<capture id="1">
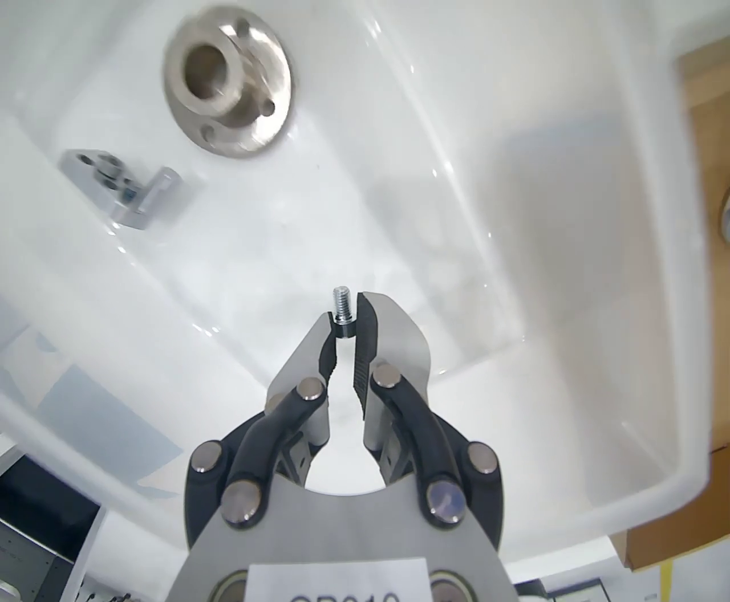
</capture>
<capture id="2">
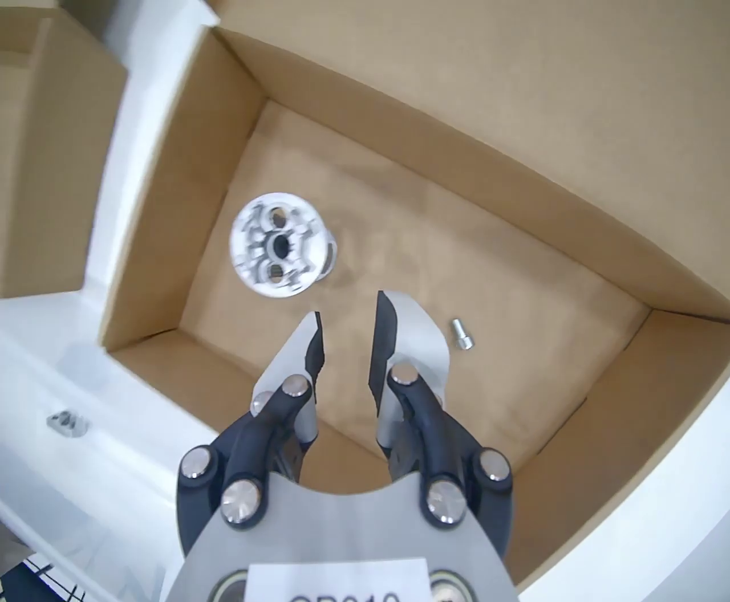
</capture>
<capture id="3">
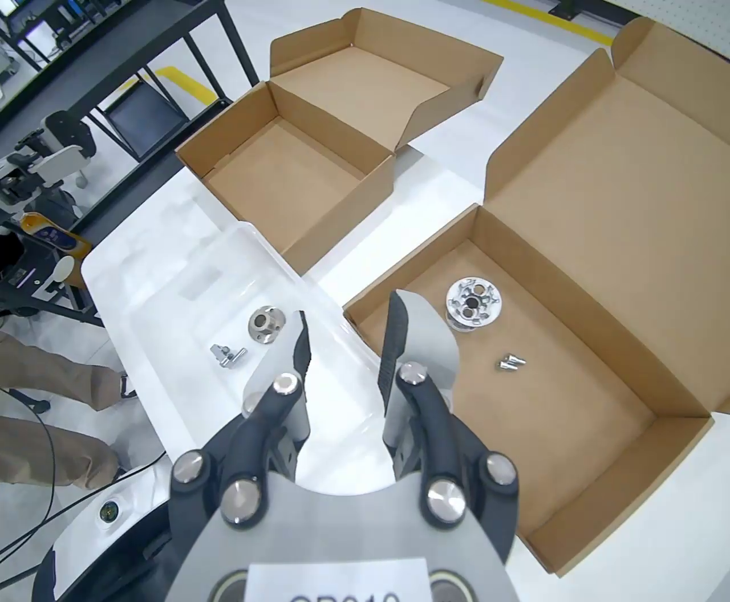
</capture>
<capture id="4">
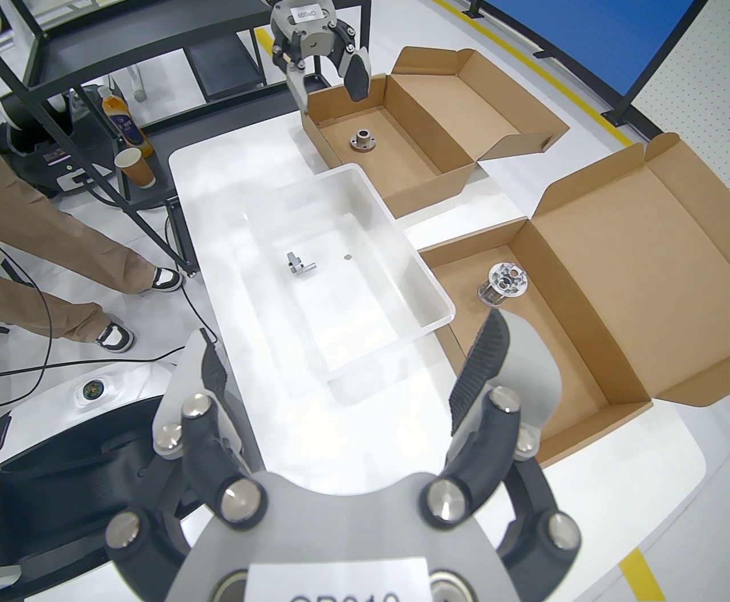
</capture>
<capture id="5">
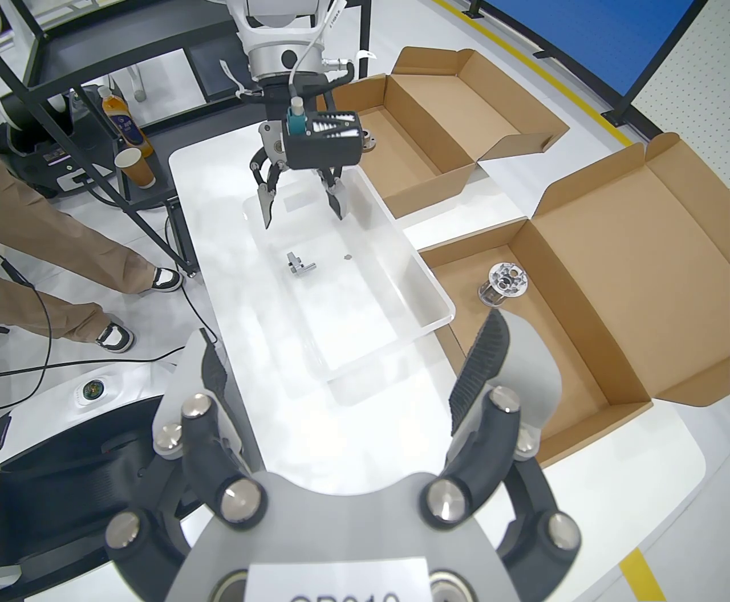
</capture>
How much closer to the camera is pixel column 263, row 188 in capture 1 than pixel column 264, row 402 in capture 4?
9.5 inches
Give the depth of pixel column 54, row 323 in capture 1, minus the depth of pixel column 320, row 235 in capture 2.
1.4 inches
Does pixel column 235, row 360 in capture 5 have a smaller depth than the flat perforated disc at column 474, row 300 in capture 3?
No
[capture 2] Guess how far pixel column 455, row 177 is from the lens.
Approximately 6.6 inches
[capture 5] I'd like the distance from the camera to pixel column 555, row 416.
Approximately 15.1 inches
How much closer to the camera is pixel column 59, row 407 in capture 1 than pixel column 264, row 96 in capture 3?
10.5 inches
